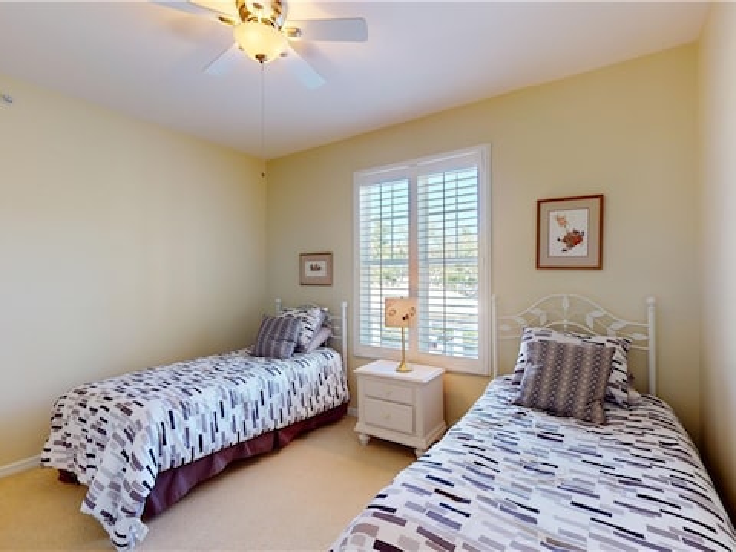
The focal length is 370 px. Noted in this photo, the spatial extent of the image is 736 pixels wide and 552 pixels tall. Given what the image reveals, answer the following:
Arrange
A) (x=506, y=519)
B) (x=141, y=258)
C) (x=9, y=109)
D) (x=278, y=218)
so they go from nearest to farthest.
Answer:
1. (x=506, y=519)
2. (x=9, y=109)
3. (x=141, y=258)
4. (x=278, y=218)

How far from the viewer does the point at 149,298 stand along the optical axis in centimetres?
333

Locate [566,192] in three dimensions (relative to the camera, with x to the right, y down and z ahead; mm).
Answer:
(1348, -565, 2482)

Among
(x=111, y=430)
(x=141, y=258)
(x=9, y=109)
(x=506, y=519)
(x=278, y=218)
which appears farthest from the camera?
(x=278, y=218)

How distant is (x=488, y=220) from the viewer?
278 cm

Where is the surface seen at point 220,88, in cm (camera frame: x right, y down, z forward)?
(-104, -133, 268)

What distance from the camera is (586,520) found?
106cm

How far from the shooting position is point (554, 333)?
2302 millimetres

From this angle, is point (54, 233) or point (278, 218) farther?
point (278, 218)

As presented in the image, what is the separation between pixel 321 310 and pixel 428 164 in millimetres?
1665

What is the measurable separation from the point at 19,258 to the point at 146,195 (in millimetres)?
998

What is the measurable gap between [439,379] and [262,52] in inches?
94.1

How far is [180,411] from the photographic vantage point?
85.6 inches

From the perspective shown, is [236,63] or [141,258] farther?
[141,258]

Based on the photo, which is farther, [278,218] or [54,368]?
[278,218]

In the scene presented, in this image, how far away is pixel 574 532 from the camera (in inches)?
39.8

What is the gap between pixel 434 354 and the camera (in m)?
3.05

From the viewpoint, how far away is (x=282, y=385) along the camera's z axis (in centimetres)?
283

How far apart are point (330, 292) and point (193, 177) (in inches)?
67.5

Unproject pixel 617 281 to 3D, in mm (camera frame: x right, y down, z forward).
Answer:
(1583, 34, 2313)

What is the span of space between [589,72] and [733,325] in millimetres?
1782

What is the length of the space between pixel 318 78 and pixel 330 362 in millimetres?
2227

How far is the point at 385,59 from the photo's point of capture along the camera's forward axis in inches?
89.7
